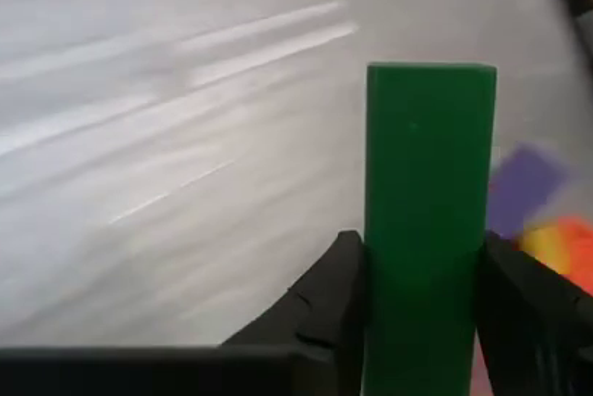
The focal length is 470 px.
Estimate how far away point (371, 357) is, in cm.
9.4
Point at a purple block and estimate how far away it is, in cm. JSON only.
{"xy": [527, 179], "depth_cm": 20.5}
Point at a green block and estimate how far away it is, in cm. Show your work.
Position in the image: (429, 99)
Edge pixels: (365, 234), (482, 235)
Size in pixels = √((482 - 365)² + (235 - 234)²) = 117 px
Actual size ≈ 2.3 cm
Distance = focal length · actual size / size in pixels = 470 · 2.3 / 117 = 9.2 cm
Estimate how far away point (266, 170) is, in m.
0.215
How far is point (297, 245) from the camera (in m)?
0.217
